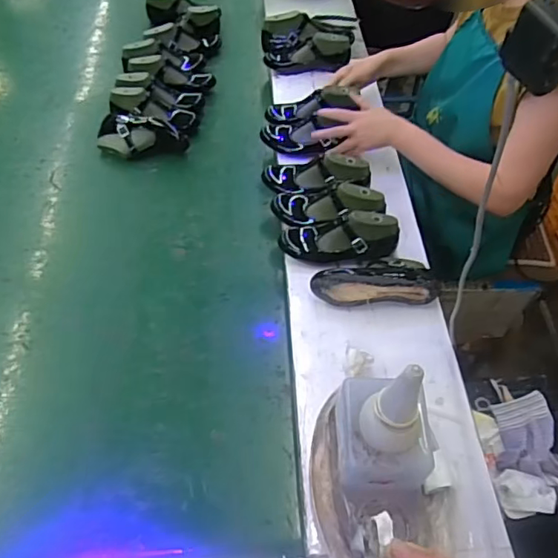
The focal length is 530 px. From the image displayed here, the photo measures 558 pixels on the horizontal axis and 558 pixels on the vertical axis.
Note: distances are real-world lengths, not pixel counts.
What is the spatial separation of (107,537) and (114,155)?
2.557 feet

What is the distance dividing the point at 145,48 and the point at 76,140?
30.1 centimetres

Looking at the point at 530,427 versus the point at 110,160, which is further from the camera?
the point at 110,160

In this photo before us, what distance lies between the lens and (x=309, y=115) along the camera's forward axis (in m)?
1.089

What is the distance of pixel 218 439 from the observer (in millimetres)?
782

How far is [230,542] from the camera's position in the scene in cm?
69.8

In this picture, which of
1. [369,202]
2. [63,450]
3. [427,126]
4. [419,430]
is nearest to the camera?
[419,430]

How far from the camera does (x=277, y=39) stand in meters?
1.289

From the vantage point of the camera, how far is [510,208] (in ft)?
3.116

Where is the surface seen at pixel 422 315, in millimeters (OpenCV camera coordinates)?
(231, 59, 853)

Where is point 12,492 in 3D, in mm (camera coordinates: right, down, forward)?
(-374, 300, 745)

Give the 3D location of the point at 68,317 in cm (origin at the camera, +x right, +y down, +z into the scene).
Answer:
(-36.6, 6.8, 92.2)

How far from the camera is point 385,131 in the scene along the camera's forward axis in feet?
3.284

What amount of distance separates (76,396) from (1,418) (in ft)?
0.360

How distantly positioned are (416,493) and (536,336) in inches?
52.30

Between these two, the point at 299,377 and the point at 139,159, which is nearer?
the point at 299,377

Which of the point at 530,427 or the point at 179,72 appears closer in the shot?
the point at 530,427

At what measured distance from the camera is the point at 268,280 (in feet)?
3.144

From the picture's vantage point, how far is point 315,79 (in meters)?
1.271

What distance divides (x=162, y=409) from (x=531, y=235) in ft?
3.020

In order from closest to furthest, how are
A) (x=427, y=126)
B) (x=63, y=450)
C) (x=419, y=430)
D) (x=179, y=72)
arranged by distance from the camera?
(x=419, y=430), (x=63, y=450), (x=427, y=126), (x=179, y=72)

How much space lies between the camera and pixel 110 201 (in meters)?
1.088

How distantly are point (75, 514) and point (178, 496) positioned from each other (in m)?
0.140
